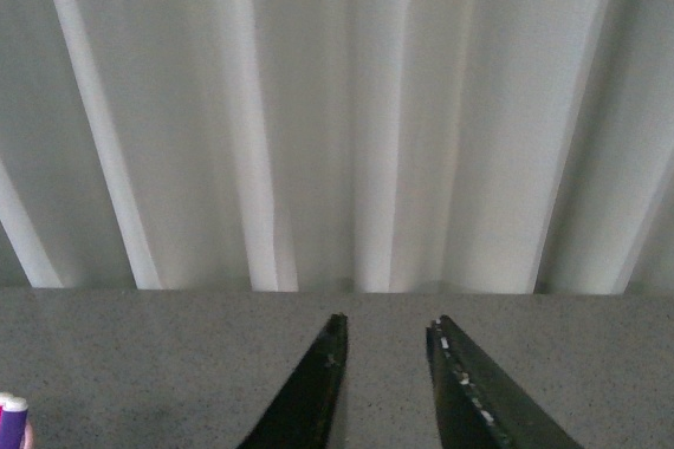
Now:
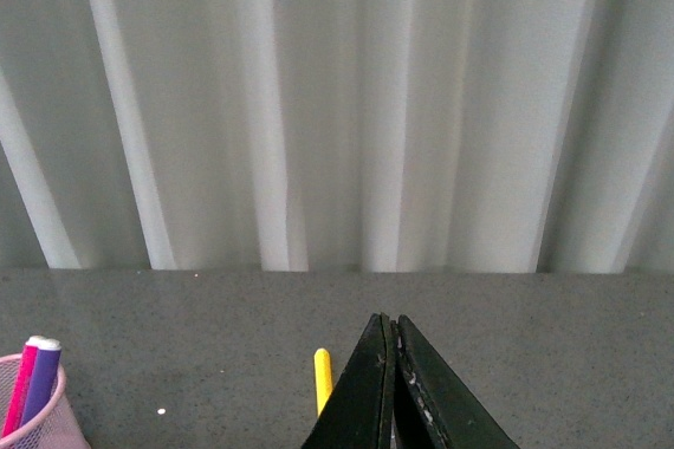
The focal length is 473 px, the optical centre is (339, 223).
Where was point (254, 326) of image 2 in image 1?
[240, 355]
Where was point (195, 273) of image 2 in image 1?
[181, 294]
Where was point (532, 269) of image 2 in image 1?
[530, 291]
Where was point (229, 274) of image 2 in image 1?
[216, 294]
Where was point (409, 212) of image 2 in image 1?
[402, 232]
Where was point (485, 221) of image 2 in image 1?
[482, 241]
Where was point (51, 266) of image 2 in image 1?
[33, 285]
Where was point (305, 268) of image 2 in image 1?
[295, 289]
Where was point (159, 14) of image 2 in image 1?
[132, 30]
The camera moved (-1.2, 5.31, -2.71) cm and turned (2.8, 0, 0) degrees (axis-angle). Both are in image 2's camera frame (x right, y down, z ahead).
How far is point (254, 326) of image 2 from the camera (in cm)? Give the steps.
Same point in image 1: (240, 355)
Lens distortion: small
With the camera's turn undone = (240, 355) rotated by (-2.8, 0, 0) degrees = (239, 380)
Disparity in y = 380 - 326 = 54 px
Pixels from centre = 380 - 223 = 157 px
Depth = (focal length * move down - pixels from centre * move ahead) / disparity = (473 * 5.31 - 157 * (-2.71)) / 54 = (2511.63 - (-425.47)) / 54 = 2937.1 / 54 = 54.4 cm
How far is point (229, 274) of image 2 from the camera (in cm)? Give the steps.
Same point in image 1: (216, 294)
Lens distortion: small
With the camera's turn undone = (216, 294) rotated by (-2.8, 0, 0) degrees = (215, 318)
Disparity in y = 318 - 274 = 44 px
Pixels from centre = 318 - 223 = 95 px
Depth = (focal length * move down - pixels from centre * move ahead) / disparity = (473 * 5.31 - 95 * (-2.71)) / 44 = (2511.63 - (-257.45)) / 44 = 2769.08 / 44 = 62.9 cm
